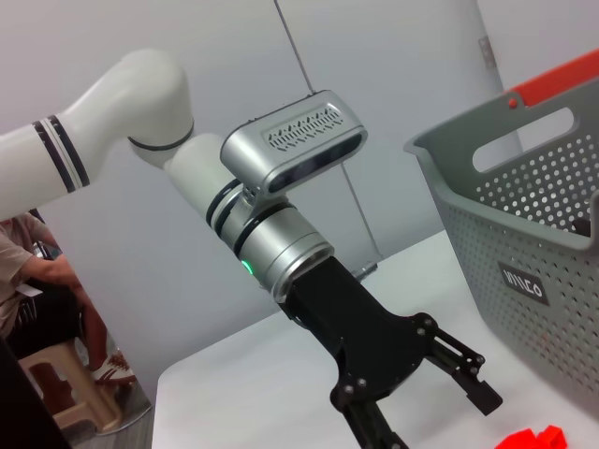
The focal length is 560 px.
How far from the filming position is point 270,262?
41.5cm

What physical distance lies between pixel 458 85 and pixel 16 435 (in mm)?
722

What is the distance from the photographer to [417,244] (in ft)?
2.64

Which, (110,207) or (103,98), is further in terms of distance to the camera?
(110,207)

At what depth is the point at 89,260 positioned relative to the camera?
0.79 m

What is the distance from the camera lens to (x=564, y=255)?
1.057ft

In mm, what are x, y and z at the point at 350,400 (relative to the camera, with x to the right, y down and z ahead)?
(28, 108, 355)

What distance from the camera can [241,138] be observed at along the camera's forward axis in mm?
384

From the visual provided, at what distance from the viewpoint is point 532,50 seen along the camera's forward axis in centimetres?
69.7

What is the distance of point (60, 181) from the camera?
1.458 ft

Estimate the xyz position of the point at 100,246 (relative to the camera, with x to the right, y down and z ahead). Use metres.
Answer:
(-0.281, 0.026, 0.784)

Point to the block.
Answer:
(530, 438)

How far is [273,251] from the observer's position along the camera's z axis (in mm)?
414

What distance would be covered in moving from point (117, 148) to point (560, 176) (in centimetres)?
53.6

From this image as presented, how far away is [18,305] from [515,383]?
6.546 feet

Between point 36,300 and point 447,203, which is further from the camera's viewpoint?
point 36,300

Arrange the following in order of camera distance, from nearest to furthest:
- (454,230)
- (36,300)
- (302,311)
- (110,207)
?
(302,311) → (454,230) → (110,207) → (36,300)

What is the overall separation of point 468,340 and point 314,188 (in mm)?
345
